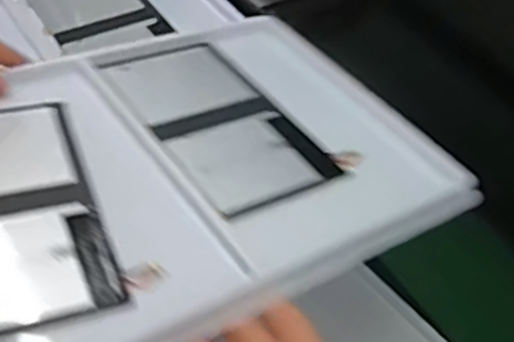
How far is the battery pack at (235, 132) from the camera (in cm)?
45.5
